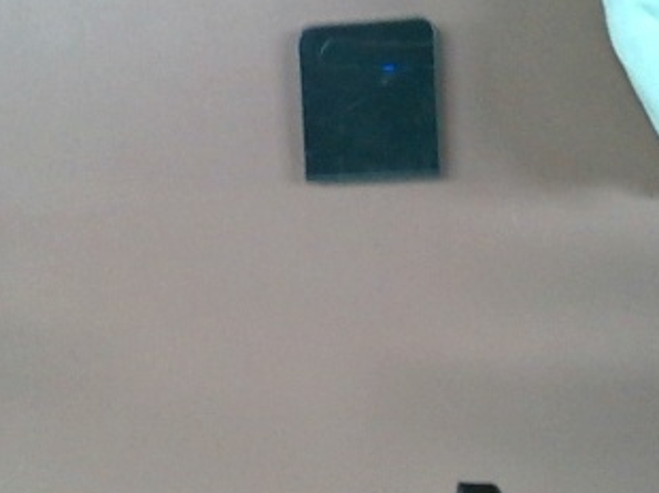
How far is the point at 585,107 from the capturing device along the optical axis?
435 mm

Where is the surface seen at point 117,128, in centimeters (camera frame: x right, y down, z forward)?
(-12.0, -6.7, 45.5)

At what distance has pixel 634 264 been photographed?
0.450 meters

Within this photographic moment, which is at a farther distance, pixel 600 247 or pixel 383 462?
pixel 383 462

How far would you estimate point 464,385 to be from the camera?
0.471m

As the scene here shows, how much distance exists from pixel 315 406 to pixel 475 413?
90mm

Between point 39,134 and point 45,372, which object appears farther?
point 45,372

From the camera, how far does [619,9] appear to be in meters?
0.376

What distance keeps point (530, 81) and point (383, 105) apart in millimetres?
77

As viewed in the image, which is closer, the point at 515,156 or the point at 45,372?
the point at 515,156

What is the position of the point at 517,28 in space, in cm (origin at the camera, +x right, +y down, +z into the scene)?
(9.7, -11.4, 42.9)

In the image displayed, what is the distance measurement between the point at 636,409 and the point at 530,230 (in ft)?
0.378

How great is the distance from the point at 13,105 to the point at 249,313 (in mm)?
181

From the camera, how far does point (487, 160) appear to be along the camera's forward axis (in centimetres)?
44.4

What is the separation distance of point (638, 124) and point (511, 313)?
0.394 feet

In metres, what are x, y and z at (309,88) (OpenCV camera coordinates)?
(-0.011, -0.086, 0.440)

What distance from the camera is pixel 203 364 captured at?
481mm

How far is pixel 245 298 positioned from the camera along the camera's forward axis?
470 millimetres

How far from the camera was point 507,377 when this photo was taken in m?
0.468

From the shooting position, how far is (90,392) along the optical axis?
19.29 inches

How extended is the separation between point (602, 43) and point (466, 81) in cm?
7.1
